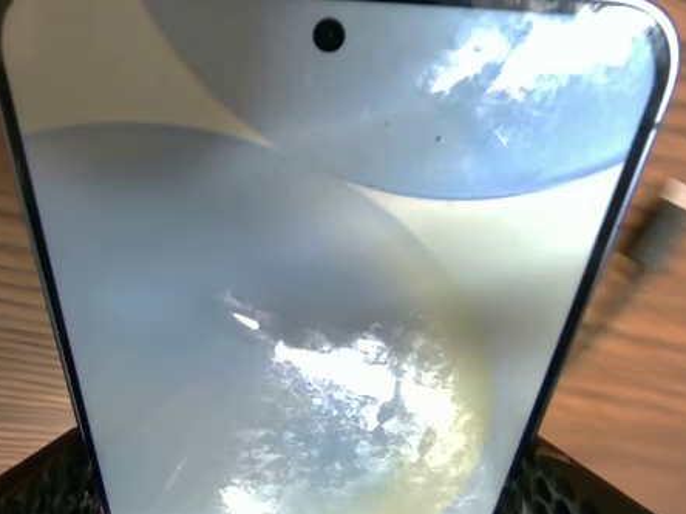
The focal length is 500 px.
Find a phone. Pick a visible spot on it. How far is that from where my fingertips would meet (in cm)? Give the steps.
Where the fingertips would meet: pixel (307, 456), depth: about 9.5 cm
Phone: pixel (329, 175), depth: about 6.1 cm
Ahead = object depth - fingertip depth = 6.1 - 9.5 = -3.4 cm
Right of the fingertips: about 0.3 cm
Down from the fingertips: about -4.6 cm
Distance = sqrt(ahead^2 + right^2 + down^2) = sqrt((-3.4)^2 + 0.3^2 + (-4.6)^2) = 5.7 cm
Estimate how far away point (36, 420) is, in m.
0.164
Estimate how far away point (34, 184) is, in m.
0.062
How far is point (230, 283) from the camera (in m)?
0.069
